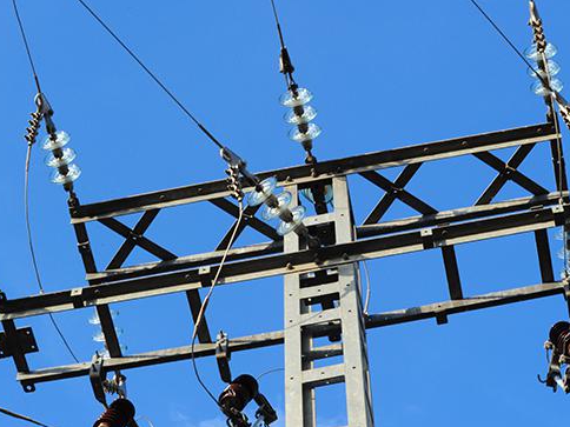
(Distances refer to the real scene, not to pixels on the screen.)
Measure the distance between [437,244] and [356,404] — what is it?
1.56 meters

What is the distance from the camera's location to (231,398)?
10.6 metres

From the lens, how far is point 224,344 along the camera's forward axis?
431 inches

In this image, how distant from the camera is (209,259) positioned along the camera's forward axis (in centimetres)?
1193

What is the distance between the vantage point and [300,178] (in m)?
11.6

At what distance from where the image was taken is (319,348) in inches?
410

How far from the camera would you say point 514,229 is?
34.9 ft

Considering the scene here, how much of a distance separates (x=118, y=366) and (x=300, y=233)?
177 centimetres

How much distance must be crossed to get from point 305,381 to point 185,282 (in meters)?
1.46

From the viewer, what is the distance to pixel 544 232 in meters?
10.7

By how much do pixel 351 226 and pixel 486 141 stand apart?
4.46 feet

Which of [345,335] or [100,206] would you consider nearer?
[345,335]

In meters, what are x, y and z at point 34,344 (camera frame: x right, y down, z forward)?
(-1.93, 1.01, 11.41)

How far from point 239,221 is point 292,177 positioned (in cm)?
91

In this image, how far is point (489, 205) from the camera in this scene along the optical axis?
38.5 feet

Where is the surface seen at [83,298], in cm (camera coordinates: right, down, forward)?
(-153, 64, 1117)

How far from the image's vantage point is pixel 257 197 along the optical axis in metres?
10.6

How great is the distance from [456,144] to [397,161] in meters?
0.49

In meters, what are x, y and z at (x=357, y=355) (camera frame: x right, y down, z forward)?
(0.49, 0.97, 10.02)
